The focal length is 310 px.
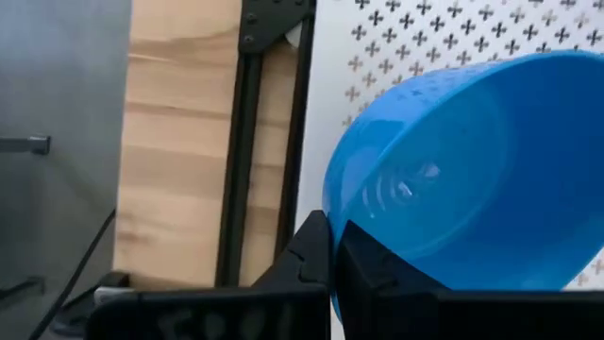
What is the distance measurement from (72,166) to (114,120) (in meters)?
0.252

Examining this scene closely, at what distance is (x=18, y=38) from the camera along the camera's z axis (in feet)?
3.723

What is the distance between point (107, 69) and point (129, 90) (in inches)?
40.82

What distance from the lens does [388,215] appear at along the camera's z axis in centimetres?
14.6

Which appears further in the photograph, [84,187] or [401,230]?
[84,187]

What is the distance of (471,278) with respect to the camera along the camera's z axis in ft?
0.461

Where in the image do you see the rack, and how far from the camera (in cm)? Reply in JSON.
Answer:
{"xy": [453, 38], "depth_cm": 15.9}

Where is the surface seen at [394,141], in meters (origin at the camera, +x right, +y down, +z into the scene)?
(0.024, -0.008, 0.081)

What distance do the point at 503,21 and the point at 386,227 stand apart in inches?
4.86

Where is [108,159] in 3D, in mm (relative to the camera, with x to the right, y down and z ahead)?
(-748, -52, 1153)

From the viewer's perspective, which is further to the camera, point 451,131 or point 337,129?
point 337,129

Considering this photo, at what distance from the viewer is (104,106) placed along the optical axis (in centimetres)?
113.6

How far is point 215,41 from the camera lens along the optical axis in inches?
11.60

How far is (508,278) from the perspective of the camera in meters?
0.136

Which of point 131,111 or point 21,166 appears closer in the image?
point 131,111

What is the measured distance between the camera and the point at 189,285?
0.309 meters

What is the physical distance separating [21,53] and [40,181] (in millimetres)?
486

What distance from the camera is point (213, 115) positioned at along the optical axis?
0.301m
